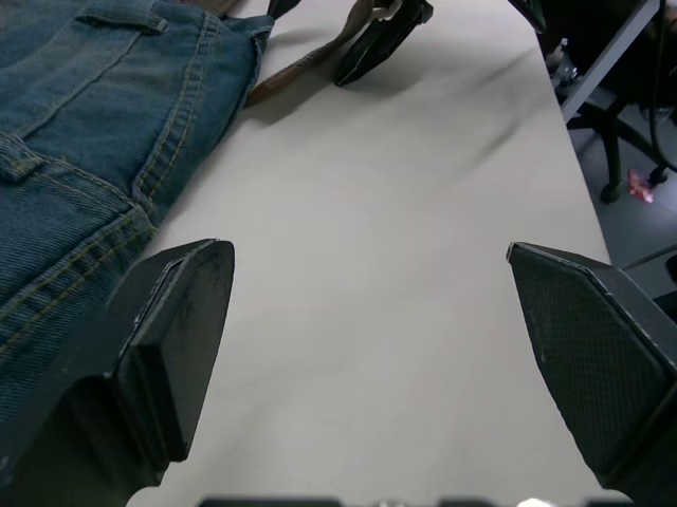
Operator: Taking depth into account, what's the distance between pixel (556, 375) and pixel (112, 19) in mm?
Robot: 340
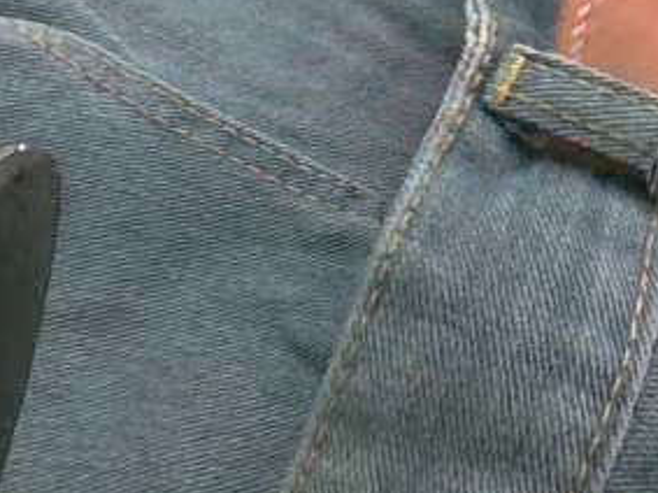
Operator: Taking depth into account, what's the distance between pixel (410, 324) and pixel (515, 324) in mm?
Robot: 17
